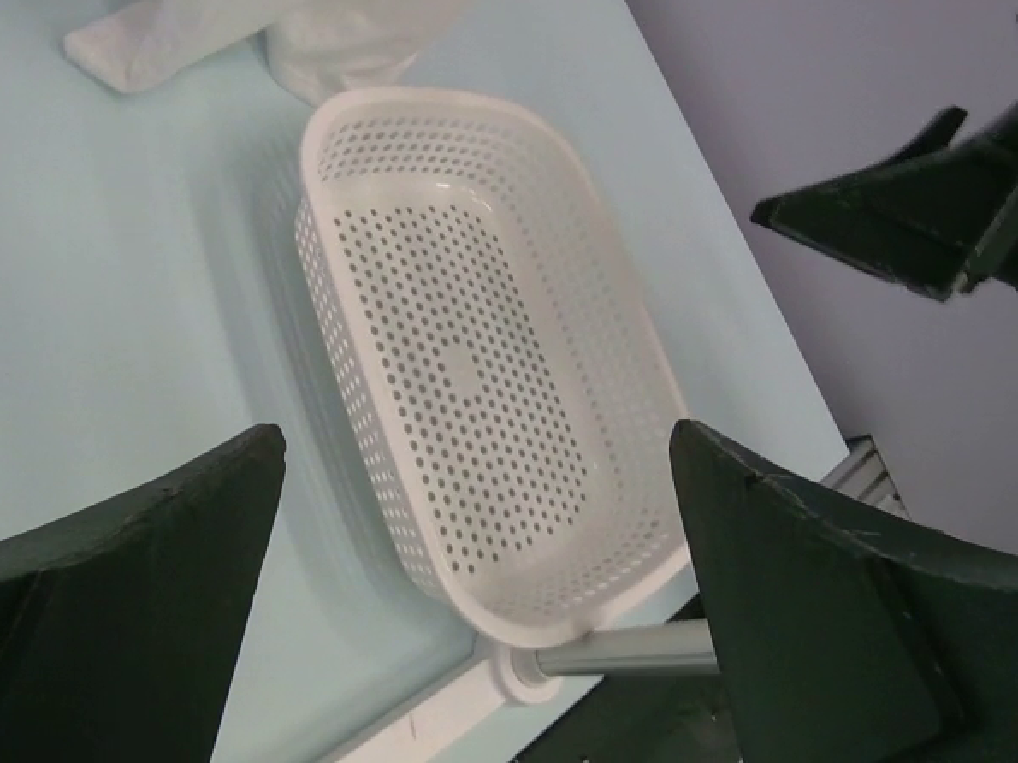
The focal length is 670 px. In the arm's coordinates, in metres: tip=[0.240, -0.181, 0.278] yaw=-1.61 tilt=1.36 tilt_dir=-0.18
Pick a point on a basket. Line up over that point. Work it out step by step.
Basket: pixel (514, 402)
Going straight down, the gripper lands at: (203, 572)
Offset right in the picture ≈ 0.205 m
Offset up in the picture ≈ 0.136 m
Picture right, in the arm's axes = (cos(yaw), sin(yaw)) = (cos(-1.61), sin(-1.61)) = (-0.039, -0.999)
Picture up, in the arm's axes = (-sin(yaw), cos(yaw)) = (0.999, -0.039)
Move = offset right × picture right + offset up × picture up = 0.205 × (-0.039, -0.999) + 0.136 × (0.999, -0.039) = (0.128, -0.210) m
New position = tip + move = (0.240, -0.181) + (0.128, -0.210) = (0.368, -0.391) m
Distance to move = √(0.128² + (-0.210)²) = 0.246 m
Lined up before moving (within 0.02 m)? 0.246 ≥ 0.02, so no
